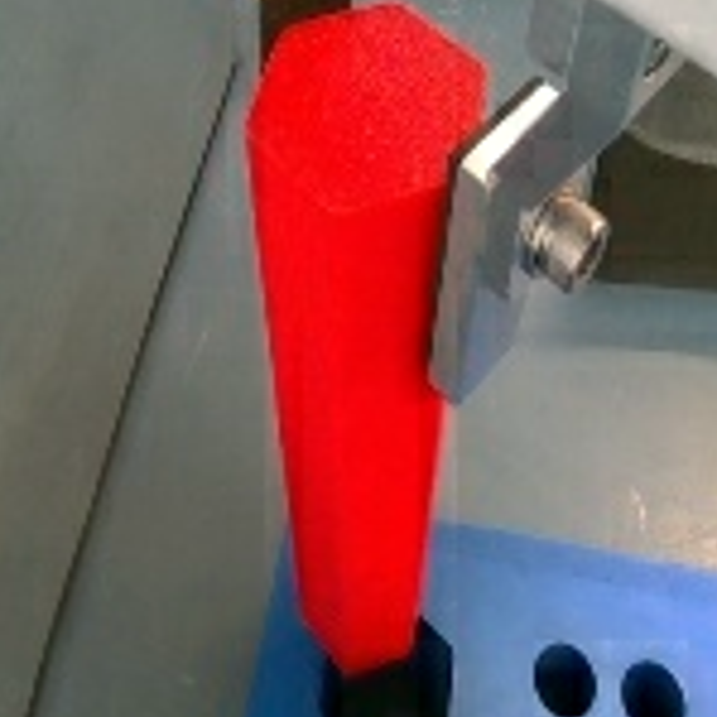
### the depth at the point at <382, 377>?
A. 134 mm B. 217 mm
A

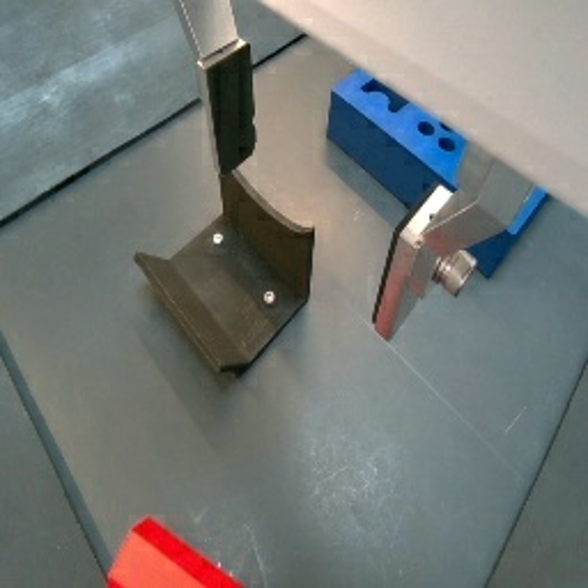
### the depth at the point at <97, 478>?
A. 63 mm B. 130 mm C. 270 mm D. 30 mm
C

